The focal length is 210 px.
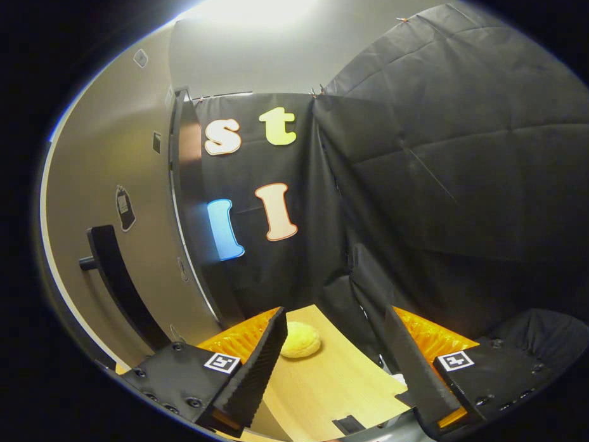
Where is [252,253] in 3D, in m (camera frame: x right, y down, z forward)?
(-0.203, 0.169, 0.923)

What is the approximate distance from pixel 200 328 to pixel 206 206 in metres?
0.43

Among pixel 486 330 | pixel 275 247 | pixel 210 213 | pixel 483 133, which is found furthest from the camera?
pixel 275 247

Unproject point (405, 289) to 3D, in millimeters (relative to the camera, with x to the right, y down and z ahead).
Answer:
(452, 330, 703)

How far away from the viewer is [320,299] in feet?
3.44

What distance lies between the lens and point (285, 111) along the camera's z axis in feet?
3.24

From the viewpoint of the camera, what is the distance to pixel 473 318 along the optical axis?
395mm

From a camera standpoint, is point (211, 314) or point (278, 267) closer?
point (211, 314)

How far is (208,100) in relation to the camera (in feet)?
2.64

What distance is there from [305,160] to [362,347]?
52.56 inches

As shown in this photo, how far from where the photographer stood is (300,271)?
1.04 metres

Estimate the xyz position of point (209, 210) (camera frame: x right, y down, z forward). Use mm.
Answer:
(-374, -50, 826)

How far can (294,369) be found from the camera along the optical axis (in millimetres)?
496

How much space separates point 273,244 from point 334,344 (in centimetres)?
58.0

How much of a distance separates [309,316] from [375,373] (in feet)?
1.47

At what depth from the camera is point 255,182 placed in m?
0.94

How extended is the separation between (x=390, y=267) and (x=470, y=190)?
52.8cm

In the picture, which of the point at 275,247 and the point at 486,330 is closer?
the point at 486,330

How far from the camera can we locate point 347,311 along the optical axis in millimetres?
994

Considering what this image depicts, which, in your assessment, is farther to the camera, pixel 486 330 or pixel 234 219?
pixel 234 219

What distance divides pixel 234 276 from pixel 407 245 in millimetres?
754

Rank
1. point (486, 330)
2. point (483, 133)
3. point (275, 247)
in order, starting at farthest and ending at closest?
1. point (275, 247)
2. point (486, 330)
3. point (483, 133)

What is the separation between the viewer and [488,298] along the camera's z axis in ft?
1.12
